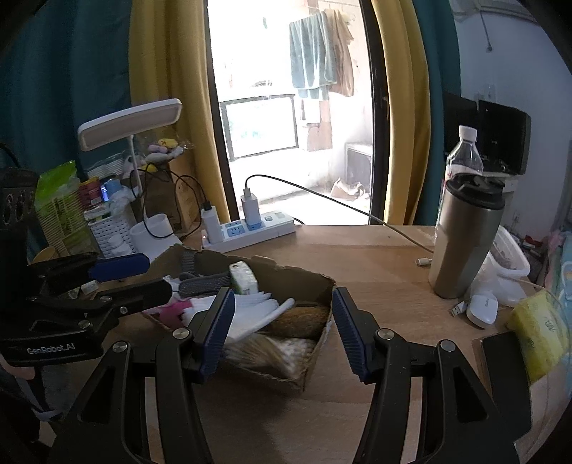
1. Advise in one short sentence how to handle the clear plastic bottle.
Grip it gently around the middle and keep it upright, since thin plastic can crumple if squeezed.
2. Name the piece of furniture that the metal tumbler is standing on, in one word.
Table
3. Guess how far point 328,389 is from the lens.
0.184m
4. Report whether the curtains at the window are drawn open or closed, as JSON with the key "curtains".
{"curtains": "open"}
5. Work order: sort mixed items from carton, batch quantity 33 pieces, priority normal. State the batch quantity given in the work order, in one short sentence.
The batch quantity is 33 pieces.
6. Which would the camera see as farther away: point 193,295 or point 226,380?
Point 193,295
